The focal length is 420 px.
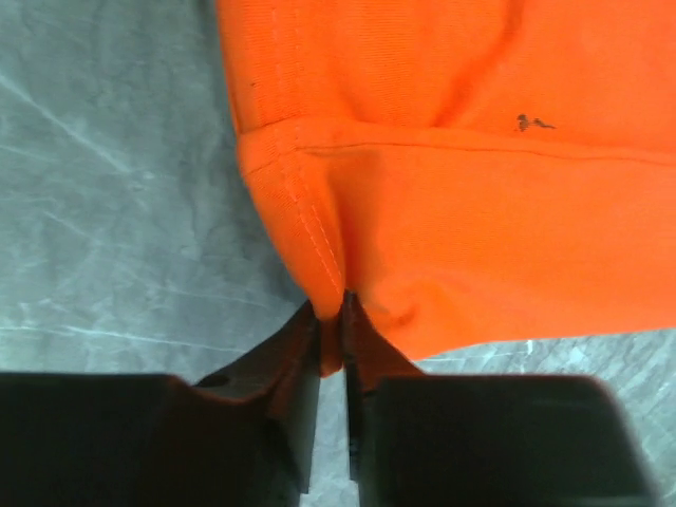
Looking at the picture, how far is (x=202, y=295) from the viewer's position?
139mm

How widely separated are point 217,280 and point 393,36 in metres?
0.09

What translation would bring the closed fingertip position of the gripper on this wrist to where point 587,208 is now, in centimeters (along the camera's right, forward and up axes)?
(9.5, 0.3, 3.4)

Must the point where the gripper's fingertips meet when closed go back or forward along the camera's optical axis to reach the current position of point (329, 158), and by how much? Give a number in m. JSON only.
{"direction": "back", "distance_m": 0.028}

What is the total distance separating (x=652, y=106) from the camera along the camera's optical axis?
136mm

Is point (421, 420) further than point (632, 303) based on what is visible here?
No

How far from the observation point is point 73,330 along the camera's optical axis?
0.14 metres

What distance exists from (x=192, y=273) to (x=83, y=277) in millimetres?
32

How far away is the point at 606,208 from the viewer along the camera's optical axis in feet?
0.51

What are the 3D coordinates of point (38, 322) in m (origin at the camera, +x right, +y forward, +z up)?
(-0.098, 0.131, -0.023)

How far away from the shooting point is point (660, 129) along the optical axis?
14.2 cm

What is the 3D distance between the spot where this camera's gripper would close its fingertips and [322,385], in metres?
0.04

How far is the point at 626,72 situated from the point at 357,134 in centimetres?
8.8

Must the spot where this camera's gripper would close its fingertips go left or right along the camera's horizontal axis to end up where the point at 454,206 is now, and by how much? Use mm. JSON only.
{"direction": "right", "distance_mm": 41}

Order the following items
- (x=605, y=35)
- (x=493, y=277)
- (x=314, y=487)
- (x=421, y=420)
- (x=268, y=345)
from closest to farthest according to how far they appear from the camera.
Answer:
(x=421, y=420) → (x=268, y=345) → (x=605, y=35) → (x=493, y=277) → (x=314, y=487)

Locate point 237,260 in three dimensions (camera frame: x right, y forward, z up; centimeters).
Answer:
(-3.5, 13.5, -0.3)

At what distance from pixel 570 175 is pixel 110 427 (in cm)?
15.2

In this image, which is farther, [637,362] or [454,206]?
[637,362]

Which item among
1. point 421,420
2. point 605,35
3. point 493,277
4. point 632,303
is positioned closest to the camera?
point 421,420

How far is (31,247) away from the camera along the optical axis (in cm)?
11.8

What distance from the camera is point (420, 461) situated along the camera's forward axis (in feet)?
0.10

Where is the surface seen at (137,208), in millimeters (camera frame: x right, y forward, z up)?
(-60, 119, 12)

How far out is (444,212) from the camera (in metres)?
0.14

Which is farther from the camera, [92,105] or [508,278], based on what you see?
[508,278]

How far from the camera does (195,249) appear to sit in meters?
0.13

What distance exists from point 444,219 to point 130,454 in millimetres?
122

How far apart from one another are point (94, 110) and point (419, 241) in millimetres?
101
